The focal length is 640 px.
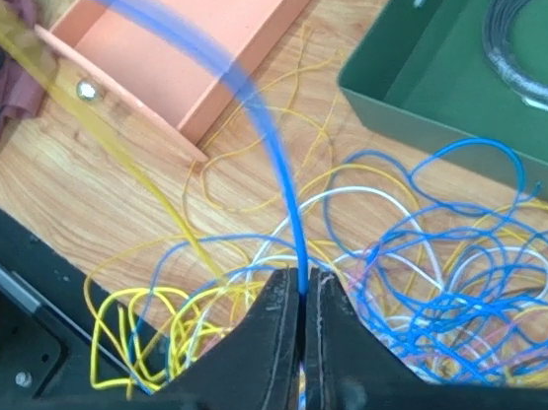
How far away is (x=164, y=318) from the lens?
0.453 meters

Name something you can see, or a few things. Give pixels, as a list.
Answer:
- blue strand (121, 4)

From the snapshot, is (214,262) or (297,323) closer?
(297,323)

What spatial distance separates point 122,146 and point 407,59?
23.9 cm

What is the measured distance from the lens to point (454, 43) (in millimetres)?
444

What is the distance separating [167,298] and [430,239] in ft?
0.626

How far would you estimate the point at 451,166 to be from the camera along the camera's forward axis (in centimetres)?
41.2

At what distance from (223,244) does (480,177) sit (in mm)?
182

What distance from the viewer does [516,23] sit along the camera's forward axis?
1.413 ft

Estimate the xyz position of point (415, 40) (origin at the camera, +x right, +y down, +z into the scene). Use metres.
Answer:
(0.099, -0.115, 0.442)

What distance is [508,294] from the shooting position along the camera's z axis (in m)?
0.369

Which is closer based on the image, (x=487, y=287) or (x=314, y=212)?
(x=487, y=287)

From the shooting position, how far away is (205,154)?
1.620 ft

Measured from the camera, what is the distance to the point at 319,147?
17.99 inches

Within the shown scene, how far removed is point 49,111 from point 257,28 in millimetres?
218

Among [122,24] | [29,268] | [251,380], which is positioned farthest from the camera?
[122,24]

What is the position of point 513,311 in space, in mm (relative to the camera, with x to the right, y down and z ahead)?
(140, 62, 363)

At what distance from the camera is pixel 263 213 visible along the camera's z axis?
0.455m
